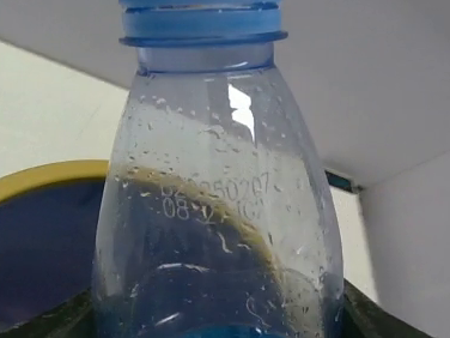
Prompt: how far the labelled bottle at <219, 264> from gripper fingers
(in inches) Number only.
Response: 2

